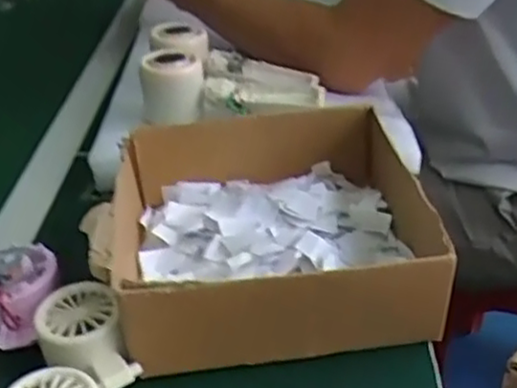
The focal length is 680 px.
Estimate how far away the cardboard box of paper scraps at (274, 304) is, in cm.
48.5
